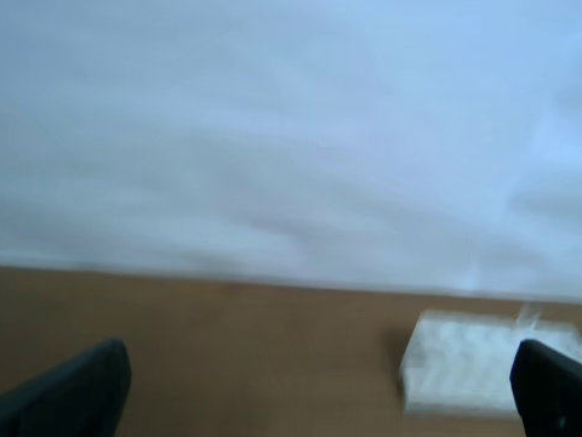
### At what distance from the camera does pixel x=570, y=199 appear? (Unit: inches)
Around 18.6 inches

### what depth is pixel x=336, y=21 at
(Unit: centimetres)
Around 37.4 centimetres

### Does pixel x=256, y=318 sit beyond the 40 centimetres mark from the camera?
Yes

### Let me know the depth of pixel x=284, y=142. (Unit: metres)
Around 0.447 metres

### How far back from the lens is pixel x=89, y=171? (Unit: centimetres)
Around 48.2 centimetres

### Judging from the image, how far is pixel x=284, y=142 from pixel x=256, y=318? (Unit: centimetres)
Around 23.0 centimetres

